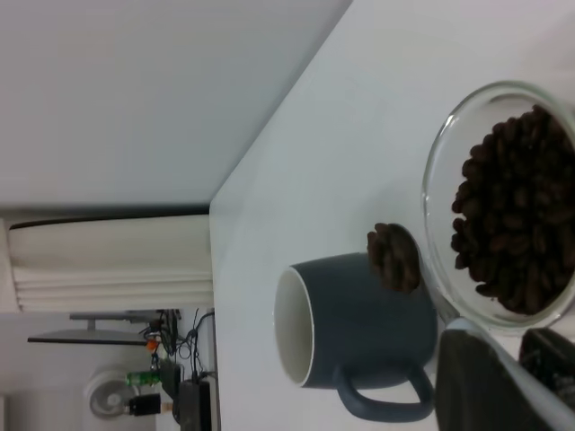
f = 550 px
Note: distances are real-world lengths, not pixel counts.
Question: What's the spatial distance between pixel [56, 306] and pixel [17, 308]?
Answer: 59mm

Question: How far is it from pixel [401, 74] over to pixel [241, 254]?
Answer: 456mm

Question: Check the photo: how much farther is pixel [93, 367] than pixel [192, 119]?
Answer: 2049mm

